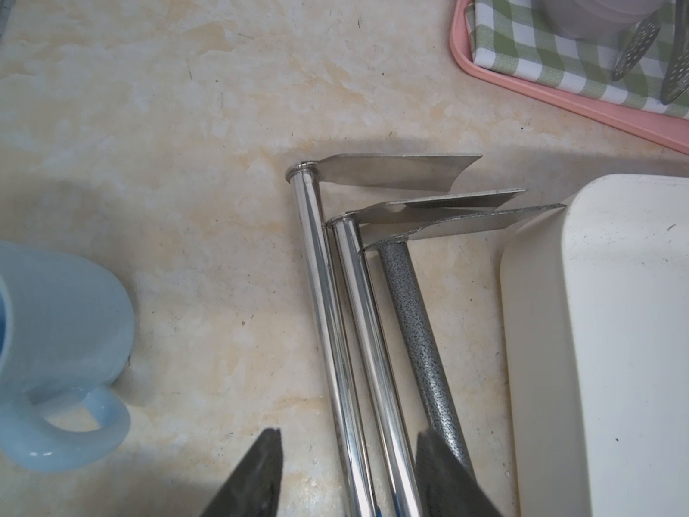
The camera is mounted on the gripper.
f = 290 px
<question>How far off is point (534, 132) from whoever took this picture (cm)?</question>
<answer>Roughly 28.3cm.</answer>
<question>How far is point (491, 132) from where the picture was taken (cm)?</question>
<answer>Somewhere near 27.6cm.</answer>
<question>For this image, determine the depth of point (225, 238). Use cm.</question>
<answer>22.2cm or so.</answer>
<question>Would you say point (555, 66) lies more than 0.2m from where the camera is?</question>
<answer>yes</answer>
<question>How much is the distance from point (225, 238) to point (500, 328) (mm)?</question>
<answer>Around 234mm, point to point.</answer>
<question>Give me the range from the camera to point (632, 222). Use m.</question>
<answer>Approximately 0.258m.</answer>
